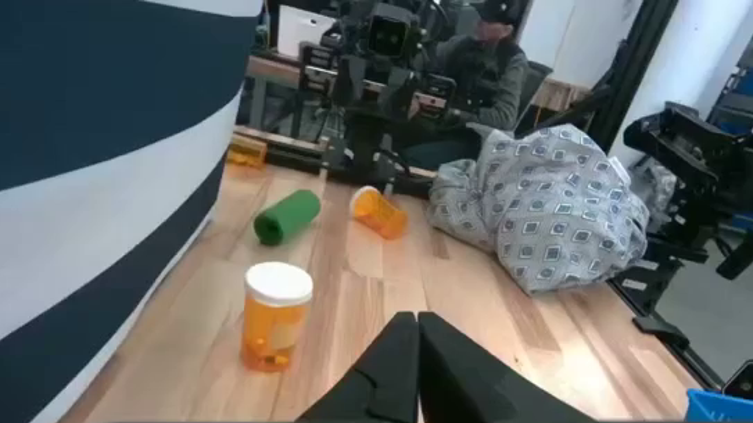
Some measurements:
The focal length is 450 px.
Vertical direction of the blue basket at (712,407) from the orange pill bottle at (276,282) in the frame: down
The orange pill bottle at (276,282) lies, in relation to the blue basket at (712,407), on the left side of it in the image.
